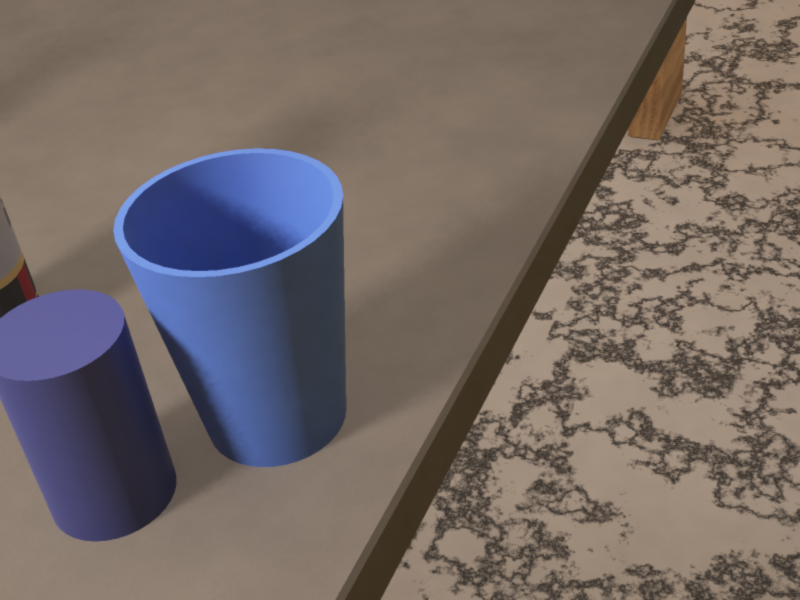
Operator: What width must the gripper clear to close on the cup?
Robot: Roughly 65 mm.
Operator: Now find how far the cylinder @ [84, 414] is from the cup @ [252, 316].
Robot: Roughly 60 mm.
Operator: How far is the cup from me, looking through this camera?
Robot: Roughly 341 mm.
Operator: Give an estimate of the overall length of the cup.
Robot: Roughly 110 mm.
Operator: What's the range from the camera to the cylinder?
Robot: Roughly 341 mm.
